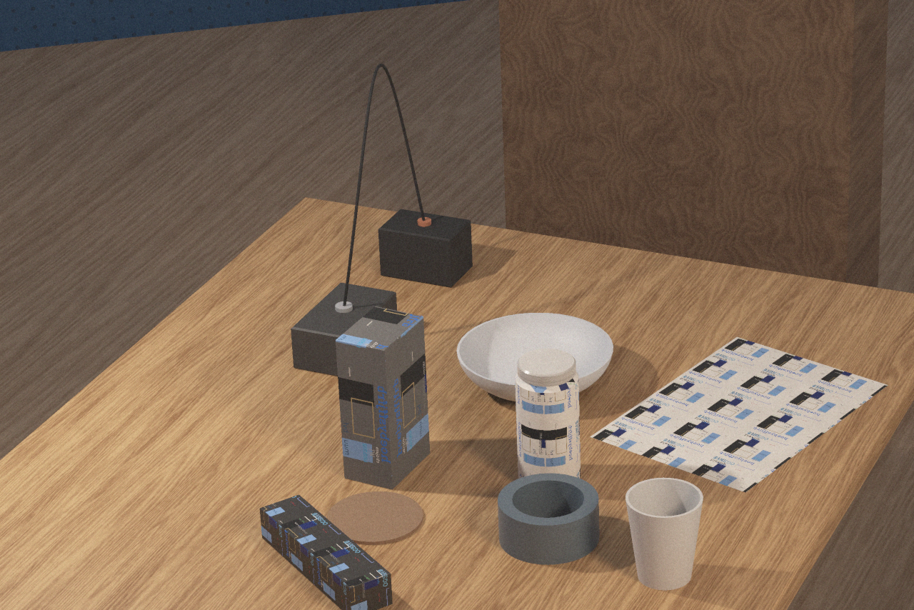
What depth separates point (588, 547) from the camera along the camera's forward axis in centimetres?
282.0

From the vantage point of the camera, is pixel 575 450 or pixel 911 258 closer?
pixel 575 450

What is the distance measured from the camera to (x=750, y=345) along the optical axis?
3225mm

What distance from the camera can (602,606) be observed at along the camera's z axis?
2.735 meters

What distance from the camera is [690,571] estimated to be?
2.761 metres

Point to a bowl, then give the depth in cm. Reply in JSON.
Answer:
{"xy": [524, 333], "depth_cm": 321.7}

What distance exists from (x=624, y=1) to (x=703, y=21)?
12.9 cm

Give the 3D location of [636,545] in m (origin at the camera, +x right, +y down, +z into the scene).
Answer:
(0.183, 0.245, 2.746)

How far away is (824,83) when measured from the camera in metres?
4.043

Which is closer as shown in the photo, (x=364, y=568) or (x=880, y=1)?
(x=364, y=568)

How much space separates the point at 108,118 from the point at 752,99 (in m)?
1.857

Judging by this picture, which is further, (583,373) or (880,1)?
(880,1)

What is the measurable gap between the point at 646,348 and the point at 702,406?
6.11 inches

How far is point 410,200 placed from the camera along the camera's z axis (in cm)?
513.0

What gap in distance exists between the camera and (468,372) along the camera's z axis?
10.169ft

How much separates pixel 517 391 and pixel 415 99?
2730 mm

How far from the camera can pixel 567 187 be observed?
14.142 feet

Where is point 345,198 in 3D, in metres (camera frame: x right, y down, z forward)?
(-0.212, -0.203, 5.147)

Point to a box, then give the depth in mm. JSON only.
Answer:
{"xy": [383, 397], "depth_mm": 2906}
